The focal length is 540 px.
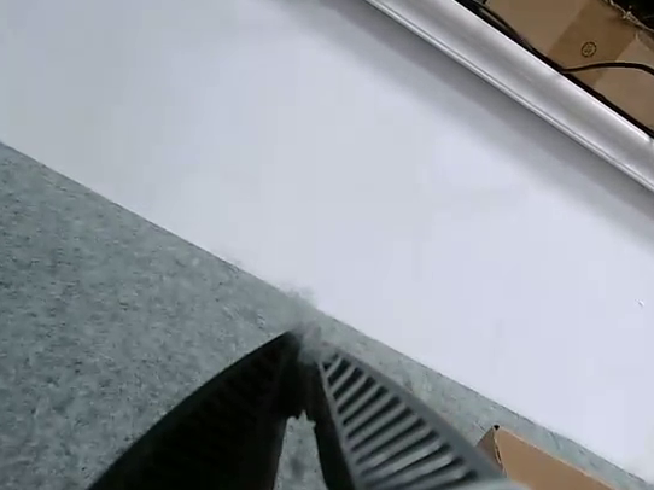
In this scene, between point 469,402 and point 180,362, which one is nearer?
point 180,362

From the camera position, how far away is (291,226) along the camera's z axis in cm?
46.8

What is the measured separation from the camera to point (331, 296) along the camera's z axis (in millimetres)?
493

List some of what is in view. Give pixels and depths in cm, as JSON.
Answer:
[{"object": "white wall", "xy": [372, 152], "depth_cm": 44.1}]

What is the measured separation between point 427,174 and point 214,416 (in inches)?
14.78

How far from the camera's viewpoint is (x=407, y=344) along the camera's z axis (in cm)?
51.1

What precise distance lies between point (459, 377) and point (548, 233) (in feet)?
0.532

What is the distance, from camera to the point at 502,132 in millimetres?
431

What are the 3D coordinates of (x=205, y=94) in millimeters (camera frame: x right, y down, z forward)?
(-94, -116, 427)

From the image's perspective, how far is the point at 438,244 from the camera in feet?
1.545

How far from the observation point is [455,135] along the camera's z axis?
1.423 feet

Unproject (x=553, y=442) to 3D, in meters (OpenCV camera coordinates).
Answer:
(0.220, 0.192, 0.523)

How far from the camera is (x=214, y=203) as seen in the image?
1.512 ft

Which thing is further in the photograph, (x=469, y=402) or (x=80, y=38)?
(x=469, y=402)

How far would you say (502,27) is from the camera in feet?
1.312

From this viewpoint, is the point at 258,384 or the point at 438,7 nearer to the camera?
the point at 258,384

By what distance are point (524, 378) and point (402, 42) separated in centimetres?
33.1

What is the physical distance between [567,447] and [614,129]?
31.6 centimetres
